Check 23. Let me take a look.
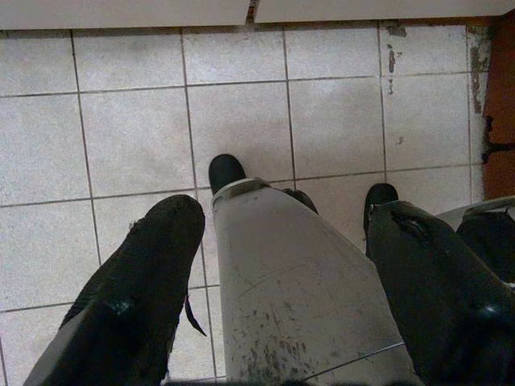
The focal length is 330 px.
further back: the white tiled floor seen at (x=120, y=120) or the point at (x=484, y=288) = the white tiled floor seen at (x=120, y=120)
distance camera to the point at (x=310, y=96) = 63 cm
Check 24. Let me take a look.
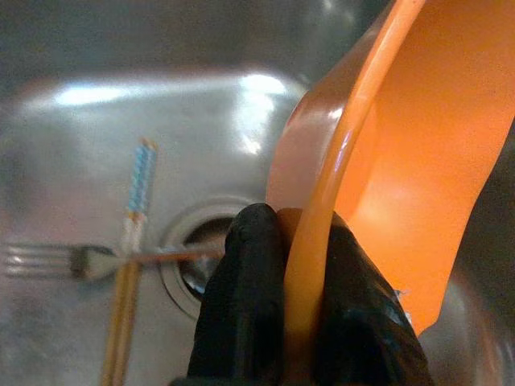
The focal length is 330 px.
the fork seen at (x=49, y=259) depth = 21 cm
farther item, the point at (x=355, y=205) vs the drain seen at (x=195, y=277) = the drain seen at (x=195, y=277)
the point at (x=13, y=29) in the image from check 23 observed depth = 56 cm
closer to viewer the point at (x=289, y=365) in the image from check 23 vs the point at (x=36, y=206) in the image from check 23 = the point at (x=289, y=365) in the image from check 23
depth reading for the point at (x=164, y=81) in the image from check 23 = 59 cm
